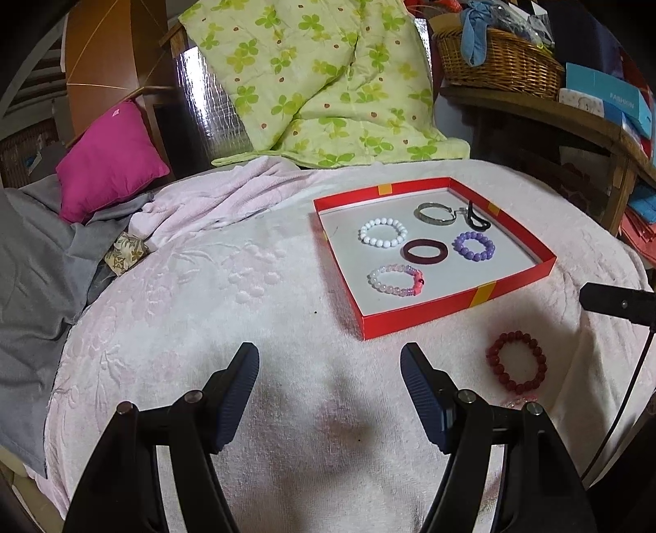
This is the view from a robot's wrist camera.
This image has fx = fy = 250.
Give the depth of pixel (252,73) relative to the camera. I'd estimate 63.7 cm.
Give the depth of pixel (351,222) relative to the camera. I'd estimate 36.9 cm.
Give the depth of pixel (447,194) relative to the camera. I'd estimate 40.3 cm.
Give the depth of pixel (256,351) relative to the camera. I'd estimate 11.5 cm.
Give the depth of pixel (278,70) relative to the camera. I'd estimate 63.1 cm.
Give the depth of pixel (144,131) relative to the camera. I'd estimate 51.9 cm.
